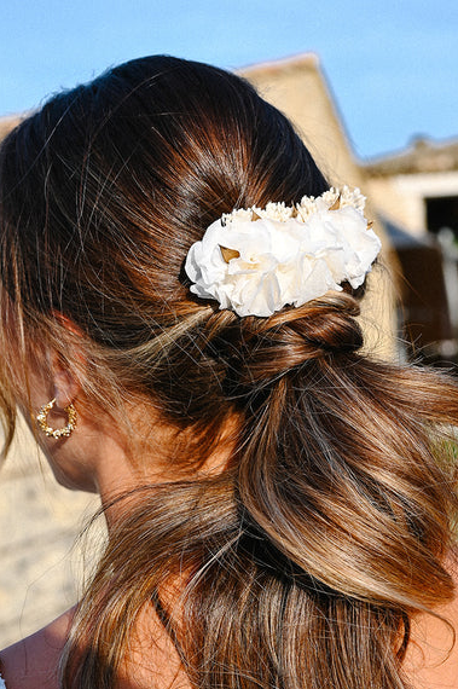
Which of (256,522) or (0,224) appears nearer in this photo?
(256,522)

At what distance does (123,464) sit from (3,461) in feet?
1.37

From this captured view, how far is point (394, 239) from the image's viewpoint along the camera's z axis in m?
9.89

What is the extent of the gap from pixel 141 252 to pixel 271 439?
313mm

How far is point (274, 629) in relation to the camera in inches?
41.8

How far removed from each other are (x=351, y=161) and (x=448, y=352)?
4.55 meters

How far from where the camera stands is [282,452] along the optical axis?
1.16m

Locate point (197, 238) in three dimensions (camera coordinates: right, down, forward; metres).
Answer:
(-0.04, -0.15, 1.20)

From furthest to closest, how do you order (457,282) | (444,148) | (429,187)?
(444,148), (429,187), (457,282)

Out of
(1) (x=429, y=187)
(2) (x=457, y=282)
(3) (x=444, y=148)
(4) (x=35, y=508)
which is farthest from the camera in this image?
(3) (x=444, y=148)

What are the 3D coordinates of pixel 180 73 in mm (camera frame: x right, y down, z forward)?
(-72, -406, 1283)

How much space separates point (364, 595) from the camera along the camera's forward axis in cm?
107

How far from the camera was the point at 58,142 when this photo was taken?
1273 mm

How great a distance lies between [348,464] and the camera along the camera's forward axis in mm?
1138

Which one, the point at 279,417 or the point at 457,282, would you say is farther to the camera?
the point at 457,282

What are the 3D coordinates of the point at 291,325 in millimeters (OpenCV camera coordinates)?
(91, -27, 1254)

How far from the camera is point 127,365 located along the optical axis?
3.97 ft

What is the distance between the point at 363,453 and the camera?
1.15 metres

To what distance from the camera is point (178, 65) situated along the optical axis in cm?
130

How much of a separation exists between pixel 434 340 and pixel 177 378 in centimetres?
1079

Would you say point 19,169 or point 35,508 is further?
point 35,508

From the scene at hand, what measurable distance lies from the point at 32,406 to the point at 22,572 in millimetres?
5158

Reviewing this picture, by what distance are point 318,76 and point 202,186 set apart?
19.8ft
